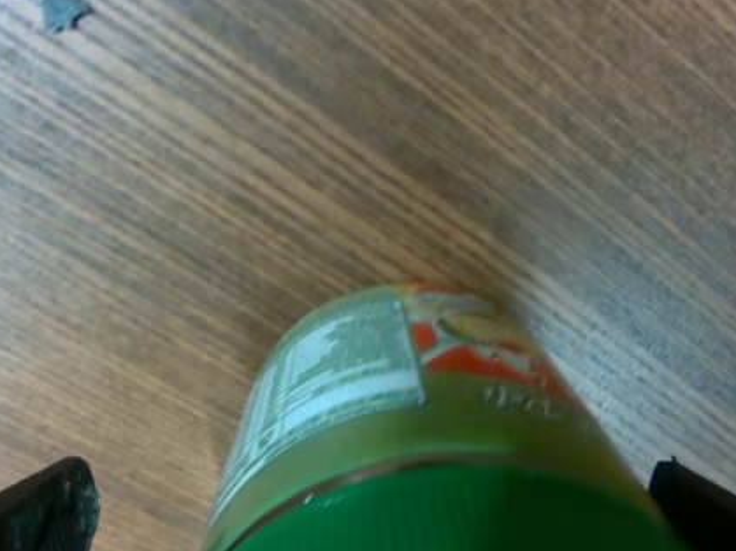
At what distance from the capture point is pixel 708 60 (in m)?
0.108

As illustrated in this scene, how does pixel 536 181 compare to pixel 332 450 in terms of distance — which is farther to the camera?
pixel 536 181

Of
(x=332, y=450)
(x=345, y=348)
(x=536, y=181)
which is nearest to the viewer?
(x=332, y=450)

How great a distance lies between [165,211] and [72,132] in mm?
22

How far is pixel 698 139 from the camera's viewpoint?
112 mm

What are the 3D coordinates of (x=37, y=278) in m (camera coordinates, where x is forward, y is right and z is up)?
(0.116, -0.068, -0.001)

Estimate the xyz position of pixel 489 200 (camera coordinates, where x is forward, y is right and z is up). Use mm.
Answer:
(115, 24, 15)

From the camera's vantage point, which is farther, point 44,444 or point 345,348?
point 44,444

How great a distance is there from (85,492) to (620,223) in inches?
4.42

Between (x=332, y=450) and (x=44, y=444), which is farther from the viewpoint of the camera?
(x=44, y=444)

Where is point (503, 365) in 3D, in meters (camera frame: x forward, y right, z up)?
(0.084, 0.020, -0.013)

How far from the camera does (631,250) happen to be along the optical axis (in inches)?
4.71

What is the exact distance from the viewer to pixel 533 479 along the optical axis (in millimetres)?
61

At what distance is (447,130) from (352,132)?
1.8 cm

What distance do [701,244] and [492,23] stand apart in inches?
2.53

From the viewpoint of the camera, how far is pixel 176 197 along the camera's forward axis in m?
0.112

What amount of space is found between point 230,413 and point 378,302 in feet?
0.151

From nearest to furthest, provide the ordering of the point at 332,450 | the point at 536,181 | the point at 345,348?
the point at 332,450 → the point at 345,348 → the point at 536,181

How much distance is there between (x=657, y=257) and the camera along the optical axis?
0.120 m

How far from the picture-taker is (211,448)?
131 millimetres

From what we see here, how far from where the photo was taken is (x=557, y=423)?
74 mm

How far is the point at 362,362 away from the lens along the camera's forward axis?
0.086 m

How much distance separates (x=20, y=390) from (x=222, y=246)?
57mm
